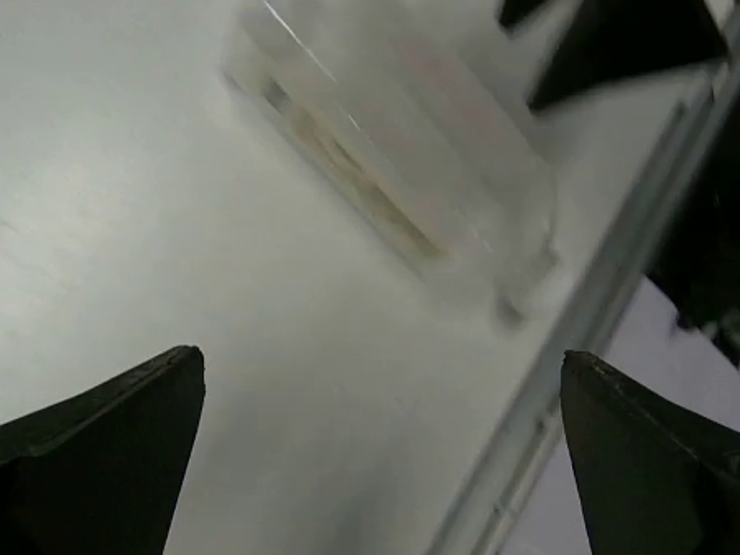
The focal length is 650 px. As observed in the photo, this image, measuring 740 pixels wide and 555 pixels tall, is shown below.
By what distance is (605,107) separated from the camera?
0.463m

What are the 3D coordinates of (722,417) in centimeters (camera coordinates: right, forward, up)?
(26.9, 47.4, -10.7)

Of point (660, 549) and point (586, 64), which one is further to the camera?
point (586, 64)

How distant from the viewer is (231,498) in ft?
1.143

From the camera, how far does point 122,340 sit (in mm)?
338

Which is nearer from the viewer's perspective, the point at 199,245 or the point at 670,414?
the point at 670,414

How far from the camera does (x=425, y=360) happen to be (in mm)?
395

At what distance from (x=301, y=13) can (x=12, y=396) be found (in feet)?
0.759

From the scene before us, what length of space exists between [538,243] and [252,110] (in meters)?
0.181

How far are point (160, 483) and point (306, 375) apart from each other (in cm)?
24.3

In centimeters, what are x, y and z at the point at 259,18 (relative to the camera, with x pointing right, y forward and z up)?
(-5.2, 30.7, 12.1)

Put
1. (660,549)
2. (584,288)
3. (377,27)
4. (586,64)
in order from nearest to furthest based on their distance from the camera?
(660,549) < (586,64) < (377,27) < (584,288)

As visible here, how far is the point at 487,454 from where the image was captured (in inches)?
15.94

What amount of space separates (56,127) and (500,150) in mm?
229

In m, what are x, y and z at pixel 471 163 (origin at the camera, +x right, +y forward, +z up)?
(0.053, 0.334, 0.059)

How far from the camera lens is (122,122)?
349 mm

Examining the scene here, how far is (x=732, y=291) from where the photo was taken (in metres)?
0.480

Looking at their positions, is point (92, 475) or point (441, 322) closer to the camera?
point (92, 475)

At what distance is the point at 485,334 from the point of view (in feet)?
1.350

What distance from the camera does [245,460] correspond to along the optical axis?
1.159ft

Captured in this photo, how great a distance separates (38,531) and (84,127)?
297mm

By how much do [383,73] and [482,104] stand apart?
0.057 m

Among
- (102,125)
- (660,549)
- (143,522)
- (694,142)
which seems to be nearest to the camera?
(660,549)
